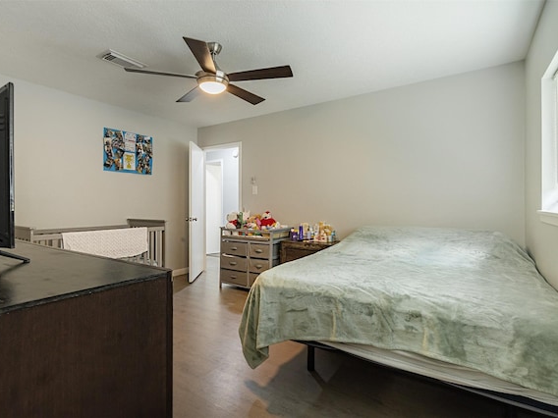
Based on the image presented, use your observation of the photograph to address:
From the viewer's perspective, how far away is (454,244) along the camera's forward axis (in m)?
2.75

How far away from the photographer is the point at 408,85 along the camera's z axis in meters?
3.38

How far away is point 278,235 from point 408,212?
1567 mm

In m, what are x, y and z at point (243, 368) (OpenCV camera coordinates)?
(-0.25, 1.10, 2.06)

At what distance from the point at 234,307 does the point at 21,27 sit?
304 centimetres

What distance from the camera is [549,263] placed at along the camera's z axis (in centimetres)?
202

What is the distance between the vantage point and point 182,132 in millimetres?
4902

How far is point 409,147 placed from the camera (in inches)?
133

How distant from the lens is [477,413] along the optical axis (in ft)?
5.43

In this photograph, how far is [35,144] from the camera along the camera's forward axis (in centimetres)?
325

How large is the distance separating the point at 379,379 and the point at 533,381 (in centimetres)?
95

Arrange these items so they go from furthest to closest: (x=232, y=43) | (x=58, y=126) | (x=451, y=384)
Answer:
(x=58, y=126)
(x=232, y=43)
(x=451, y=384)

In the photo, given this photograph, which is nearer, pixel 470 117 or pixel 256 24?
pixel 256 24

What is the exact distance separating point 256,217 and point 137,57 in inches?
92.9

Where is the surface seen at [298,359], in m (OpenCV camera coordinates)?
(0.14, 1.11, 2.23)

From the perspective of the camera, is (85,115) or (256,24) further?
(85,115)

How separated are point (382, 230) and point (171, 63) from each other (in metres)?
2.69

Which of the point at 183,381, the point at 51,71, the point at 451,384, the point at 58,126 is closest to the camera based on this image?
the point at 451,384

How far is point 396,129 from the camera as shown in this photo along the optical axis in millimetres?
3466

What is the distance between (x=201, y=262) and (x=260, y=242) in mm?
1392

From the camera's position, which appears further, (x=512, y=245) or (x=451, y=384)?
(x=512, y=245)

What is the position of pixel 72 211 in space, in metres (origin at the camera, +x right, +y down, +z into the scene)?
(-2.51, 0.03, 3.55)

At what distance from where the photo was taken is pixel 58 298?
26.6 inches
